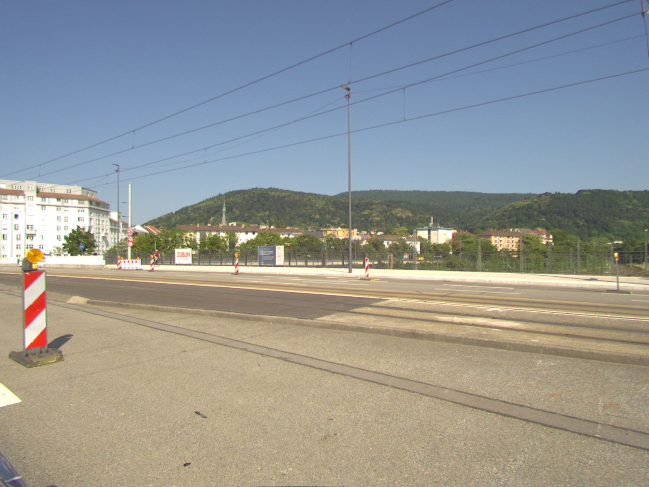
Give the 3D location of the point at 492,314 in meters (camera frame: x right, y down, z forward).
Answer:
(3.16, 1.31, 7.85)

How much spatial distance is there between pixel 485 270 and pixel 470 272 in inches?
35.5

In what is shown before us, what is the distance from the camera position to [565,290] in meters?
16.0

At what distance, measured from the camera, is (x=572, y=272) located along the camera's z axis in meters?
23.4

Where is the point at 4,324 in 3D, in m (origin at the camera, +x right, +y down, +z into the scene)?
(-6.46, 1.59, 7.80)

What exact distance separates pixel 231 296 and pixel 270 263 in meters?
27.0

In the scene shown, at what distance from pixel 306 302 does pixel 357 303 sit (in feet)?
4.05

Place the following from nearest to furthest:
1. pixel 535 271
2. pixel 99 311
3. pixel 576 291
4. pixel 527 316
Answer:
pixel 527 316
pixel 99 311
pixel 576 291
pixel 535 271

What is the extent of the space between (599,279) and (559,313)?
51.0 feet

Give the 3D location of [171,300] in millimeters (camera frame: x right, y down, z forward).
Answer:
(-3901, 1409, 10103)

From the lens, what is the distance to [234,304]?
921 centimetres

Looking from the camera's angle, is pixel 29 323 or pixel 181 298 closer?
pixel 29 323

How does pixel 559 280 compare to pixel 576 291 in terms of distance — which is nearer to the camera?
pixel 576 291

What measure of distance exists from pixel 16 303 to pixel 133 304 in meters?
4.40

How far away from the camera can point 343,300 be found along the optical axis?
1016cm

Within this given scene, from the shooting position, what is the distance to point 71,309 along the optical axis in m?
9.79

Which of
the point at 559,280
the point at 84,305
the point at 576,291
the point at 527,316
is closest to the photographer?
the point at 527,316

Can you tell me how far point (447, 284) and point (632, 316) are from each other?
468 inches

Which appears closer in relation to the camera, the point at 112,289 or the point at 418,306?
the point at 418,306

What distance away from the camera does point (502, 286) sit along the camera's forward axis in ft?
59.7

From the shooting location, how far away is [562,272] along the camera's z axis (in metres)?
23.7

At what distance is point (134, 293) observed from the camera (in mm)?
12016

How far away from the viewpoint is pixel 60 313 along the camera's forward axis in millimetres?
9053
